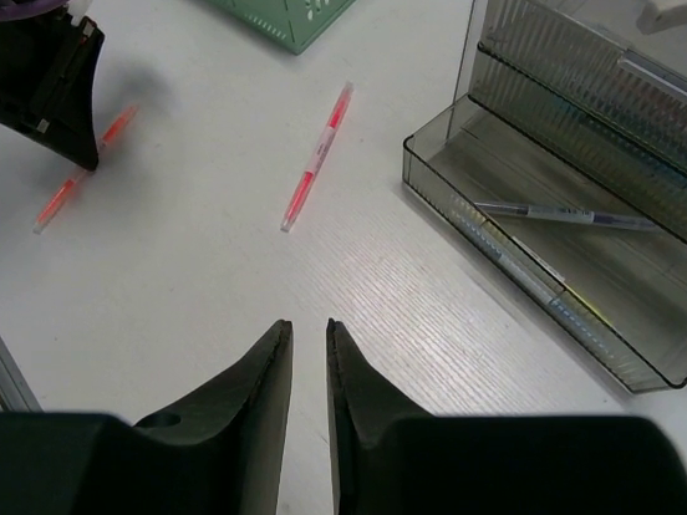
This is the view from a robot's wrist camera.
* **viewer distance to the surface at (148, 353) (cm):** 37.8
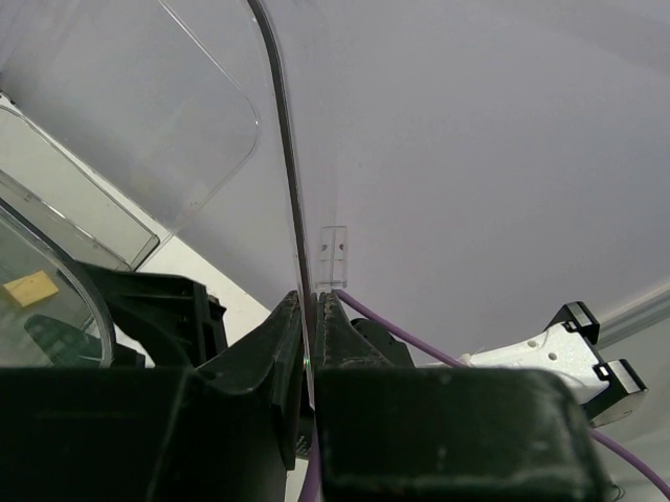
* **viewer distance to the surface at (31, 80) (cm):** 59.9
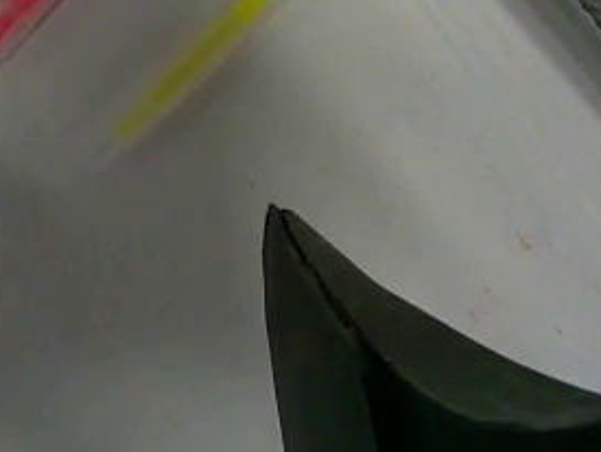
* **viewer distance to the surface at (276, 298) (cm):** 13.9
